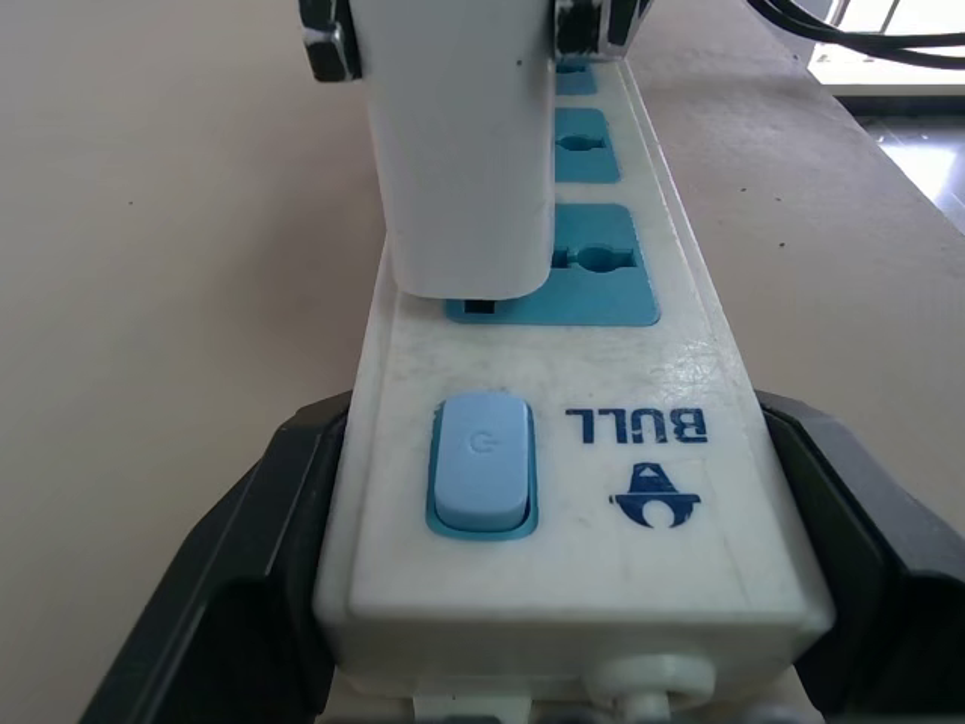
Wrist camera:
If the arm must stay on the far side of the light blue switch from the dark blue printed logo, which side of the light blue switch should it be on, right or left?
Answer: left
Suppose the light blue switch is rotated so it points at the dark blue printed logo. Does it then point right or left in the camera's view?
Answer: right
